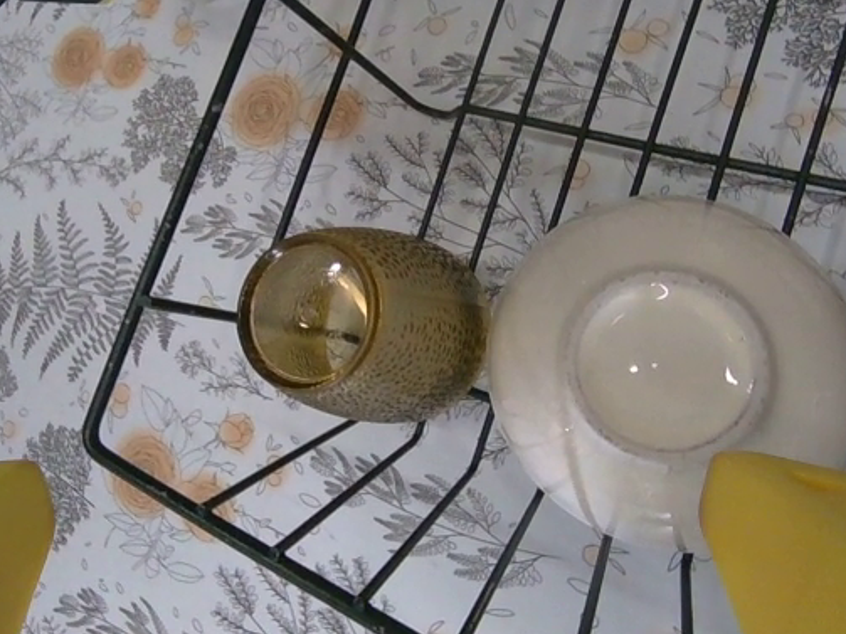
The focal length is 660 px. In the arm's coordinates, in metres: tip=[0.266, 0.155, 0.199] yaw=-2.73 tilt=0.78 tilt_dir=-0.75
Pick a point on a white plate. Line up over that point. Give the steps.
White plate: at (668, 335)
Where the gripper would land: (515, 446)
Offset right in the picture ≈ 0.045 m
Offset up in the picture ≈ 0.027 m
Picture right, in the arm's axes = (cos(yaw), sin(yaw)) = (cos(-2.73), sin(-2.73)) = (-0.916, -0.400)
Picture up, in the arm's axes = (-sin(yaw), cos(yaw)) = (0.400, -0.916)
Move = offset right · picture right + offset up · picture up = 0.045 · (-0.916, -0.400) + 0.027 · (0.400, -0.916) = (-0.030, -0.043) m
Goal = tip + move = (0.266, 0.155) + (-0.030, -0.043) = (0.236, 0.112) m
Distance to move = √((-0.030)² + (-0.043)²) = 0.052 m
Lined up already (within 0.02 m)? 0.052 ≥ 0.02, so no
